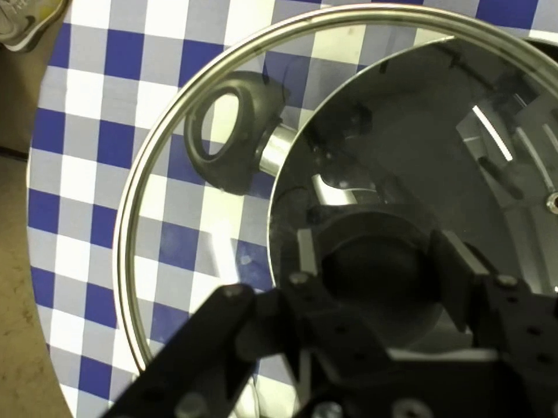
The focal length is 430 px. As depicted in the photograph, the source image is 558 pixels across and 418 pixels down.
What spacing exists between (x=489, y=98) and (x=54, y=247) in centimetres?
46.3

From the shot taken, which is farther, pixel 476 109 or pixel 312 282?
pixel 476 109

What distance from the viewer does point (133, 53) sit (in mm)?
421

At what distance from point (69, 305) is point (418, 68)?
45.5 centimetres

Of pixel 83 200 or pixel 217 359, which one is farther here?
pixel 83 200

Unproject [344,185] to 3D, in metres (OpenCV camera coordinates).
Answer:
(0.033, -0.012, 0.209)

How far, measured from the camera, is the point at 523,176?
7.71 inches

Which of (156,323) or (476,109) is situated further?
(156,323)

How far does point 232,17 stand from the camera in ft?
1.265

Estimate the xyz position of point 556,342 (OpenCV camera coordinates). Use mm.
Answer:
(61, 29, 92)

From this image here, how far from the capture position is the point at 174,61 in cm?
41.0

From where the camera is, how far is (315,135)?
0.214 m

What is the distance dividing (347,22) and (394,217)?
0.349 feet

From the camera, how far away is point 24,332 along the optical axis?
4.908 ft

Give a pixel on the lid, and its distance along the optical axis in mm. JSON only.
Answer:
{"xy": [433, 128], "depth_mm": 202}

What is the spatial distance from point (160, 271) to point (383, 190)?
309 millimetres

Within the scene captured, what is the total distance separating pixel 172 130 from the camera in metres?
0.220

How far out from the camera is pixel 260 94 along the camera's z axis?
0.728 ft
